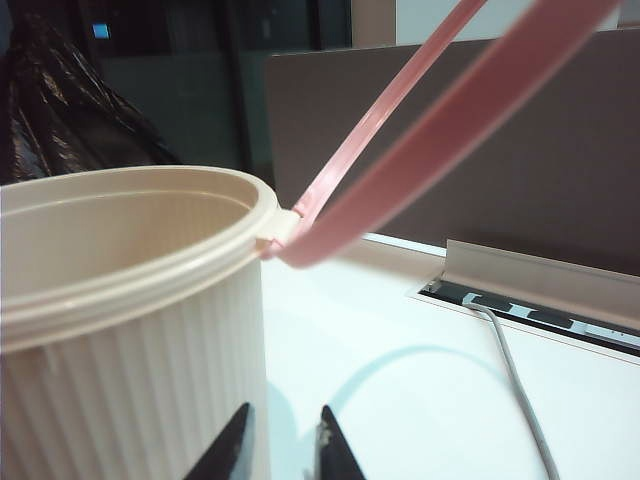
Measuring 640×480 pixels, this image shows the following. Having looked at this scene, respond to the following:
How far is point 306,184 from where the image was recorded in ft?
3.062

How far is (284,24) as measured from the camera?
351.8 cm

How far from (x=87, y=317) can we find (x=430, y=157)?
138 millimetres

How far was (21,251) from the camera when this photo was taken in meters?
0.344

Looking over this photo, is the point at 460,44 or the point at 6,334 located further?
the point at 460,44

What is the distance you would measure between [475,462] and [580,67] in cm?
47.9

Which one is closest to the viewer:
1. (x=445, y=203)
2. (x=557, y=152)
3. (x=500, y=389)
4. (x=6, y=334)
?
(x=6, y=334)

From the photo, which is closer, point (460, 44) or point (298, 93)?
point (460, 44)

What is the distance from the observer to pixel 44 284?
0.358 metres

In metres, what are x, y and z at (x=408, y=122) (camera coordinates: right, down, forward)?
(0.134, -0.188, 0.739)

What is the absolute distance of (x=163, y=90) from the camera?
3.174 meters

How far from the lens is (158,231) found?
1.230ft

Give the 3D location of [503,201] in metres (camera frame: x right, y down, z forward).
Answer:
(0.268, -0.056, 0.689)

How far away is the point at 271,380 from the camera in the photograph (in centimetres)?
51.3

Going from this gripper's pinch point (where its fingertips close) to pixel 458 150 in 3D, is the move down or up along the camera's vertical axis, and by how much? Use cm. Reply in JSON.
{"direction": "up", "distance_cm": 5.6}

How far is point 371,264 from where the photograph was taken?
792mm

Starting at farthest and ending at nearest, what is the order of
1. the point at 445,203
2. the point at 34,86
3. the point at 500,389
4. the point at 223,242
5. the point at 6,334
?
1. the point at 445,203
2. the point at 500,389
3. the point at 34,86
4. the point at 223,242
5. the point at 6,334

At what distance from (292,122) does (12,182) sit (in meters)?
0.576

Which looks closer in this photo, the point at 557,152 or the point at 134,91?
the point at 557,152

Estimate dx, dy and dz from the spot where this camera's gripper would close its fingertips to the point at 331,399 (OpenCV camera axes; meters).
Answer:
(0.015, 0.132, 0.383)

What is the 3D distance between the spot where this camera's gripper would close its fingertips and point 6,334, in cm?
11.9

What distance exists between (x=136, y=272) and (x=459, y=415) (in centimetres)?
37.2

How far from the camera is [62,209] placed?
35.9 centimetres

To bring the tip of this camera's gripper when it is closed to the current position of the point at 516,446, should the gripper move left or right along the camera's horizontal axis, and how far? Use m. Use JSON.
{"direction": "right", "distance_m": 0.179}

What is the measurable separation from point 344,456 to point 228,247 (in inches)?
5.63

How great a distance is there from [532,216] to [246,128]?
3240 millimetres

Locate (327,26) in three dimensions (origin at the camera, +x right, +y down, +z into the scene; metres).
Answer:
(0.013, -1.592, 3.431)
